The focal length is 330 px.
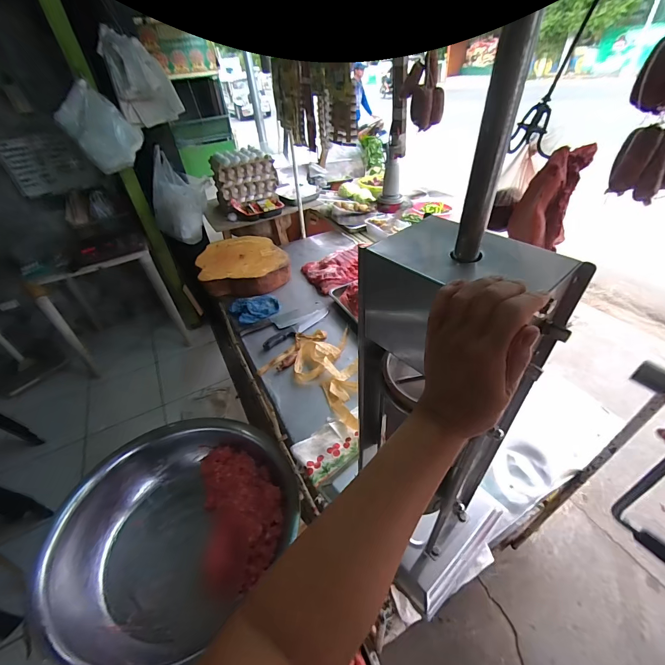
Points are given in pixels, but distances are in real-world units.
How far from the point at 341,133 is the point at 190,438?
1.153 m

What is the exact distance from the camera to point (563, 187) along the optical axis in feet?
1.822

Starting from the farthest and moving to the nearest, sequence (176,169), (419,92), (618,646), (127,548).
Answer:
(176,169) > (618,646) > (127,548) > (419,92)

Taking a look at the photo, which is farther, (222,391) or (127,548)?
(222,391)

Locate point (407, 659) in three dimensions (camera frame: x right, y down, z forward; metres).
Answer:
(0.236, 1.036, 1.033)

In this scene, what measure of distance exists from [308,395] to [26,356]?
1.969m

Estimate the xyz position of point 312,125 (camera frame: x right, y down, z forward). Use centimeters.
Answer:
(-8.0, -80.2, 126.8)

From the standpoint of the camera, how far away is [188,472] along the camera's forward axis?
1032 mm

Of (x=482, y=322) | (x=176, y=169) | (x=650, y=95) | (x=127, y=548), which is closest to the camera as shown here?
(x=482, y=322)

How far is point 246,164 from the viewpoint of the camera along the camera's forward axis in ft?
5.295

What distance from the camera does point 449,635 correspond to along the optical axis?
42.30 inches

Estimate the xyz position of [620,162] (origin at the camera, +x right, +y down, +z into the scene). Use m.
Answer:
(0.408, -0.240, 0.466)

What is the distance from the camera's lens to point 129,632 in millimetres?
747

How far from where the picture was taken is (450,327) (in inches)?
10.87

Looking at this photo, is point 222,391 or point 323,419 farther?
point 222,391

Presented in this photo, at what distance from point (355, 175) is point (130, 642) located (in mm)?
2376

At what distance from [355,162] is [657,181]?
76.26 inches

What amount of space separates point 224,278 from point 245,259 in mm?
153

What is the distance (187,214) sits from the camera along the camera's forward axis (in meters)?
1.643

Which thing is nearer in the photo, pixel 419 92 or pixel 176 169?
pixel 419 92

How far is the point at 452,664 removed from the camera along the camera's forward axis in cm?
102.5

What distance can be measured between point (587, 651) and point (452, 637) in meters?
0.412

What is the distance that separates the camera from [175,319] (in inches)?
79.40
